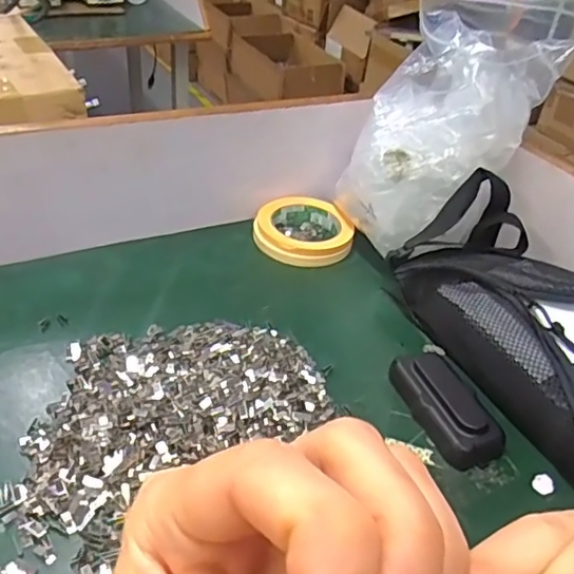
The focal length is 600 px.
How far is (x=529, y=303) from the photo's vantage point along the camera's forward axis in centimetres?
49.6

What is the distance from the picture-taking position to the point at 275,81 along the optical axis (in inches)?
85.23

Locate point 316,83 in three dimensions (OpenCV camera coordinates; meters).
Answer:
(0.104, -0.730, 2.171)

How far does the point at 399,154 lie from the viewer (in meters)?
0.57

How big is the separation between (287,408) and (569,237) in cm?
32.7

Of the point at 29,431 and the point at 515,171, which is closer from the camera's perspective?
the point at 29,431

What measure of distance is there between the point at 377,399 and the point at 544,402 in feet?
0.42

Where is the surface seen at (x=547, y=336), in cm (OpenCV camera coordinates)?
(20.2, 3.8, 47.0)

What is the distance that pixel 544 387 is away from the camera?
44.2 cm

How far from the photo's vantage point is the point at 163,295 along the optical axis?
1.881 ft

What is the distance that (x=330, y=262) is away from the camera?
0.64m

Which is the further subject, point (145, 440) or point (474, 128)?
point (474, 128)

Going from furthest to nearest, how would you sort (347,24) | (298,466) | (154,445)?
(347,24) > (154,445) > (298,466)

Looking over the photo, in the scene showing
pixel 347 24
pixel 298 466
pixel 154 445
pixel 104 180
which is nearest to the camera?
pixel 298 466

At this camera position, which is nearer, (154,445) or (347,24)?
(154,445)

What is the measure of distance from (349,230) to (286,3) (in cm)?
214.4

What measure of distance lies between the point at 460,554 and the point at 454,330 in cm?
42.1

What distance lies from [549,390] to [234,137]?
15.20 inches

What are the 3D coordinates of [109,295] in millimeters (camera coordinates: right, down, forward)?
(-167, 8, 567)

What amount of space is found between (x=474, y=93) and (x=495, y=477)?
12.82 inches

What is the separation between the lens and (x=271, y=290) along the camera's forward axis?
0.60m

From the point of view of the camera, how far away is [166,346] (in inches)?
19.91

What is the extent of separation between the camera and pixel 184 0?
1293 mm
